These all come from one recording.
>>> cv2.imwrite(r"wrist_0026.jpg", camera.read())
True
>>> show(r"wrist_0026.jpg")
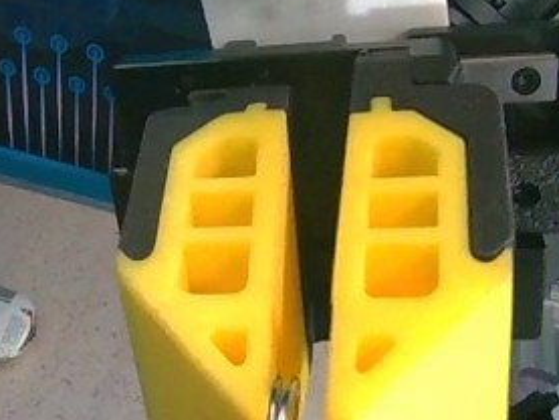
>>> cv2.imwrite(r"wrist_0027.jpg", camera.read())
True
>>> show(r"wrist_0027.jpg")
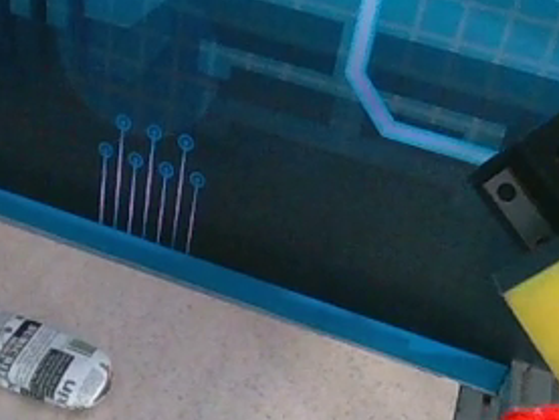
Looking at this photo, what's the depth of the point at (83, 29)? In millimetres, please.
794
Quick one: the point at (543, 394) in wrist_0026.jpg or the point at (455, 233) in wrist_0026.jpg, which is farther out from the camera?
point at (543, 394) in wrist_0026.jpg
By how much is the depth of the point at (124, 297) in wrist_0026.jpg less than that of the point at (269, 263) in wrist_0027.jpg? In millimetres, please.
738
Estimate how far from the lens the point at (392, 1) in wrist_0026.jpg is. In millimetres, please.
165
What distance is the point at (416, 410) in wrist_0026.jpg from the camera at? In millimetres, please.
103
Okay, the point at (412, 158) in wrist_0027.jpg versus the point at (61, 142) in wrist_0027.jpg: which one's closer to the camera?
point at (412, 158) in wrist_0027.jpg
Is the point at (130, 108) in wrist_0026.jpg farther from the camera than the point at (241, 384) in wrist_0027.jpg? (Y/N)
N.
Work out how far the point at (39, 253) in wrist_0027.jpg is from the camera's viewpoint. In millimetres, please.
826
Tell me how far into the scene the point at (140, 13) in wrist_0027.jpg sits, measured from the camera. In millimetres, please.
765
